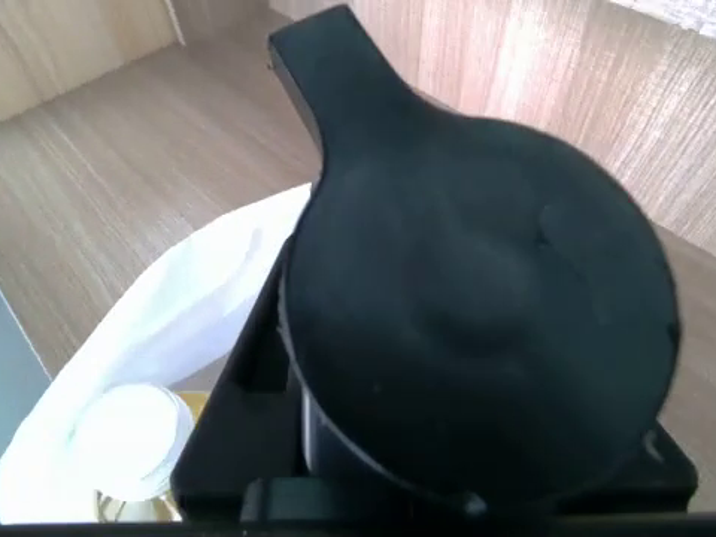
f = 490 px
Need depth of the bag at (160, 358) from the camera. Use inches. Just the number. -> 14.2
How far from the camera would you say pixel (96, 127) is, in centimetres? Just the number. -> 56.9
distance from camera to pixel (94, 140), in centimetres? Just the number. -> 55.2
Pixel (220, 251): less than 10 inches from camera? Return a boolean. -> False
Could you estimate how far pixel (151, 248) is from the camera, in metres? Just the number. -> 0.451
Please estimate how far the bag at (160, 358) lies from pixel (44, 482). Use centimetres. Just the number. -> 10.3
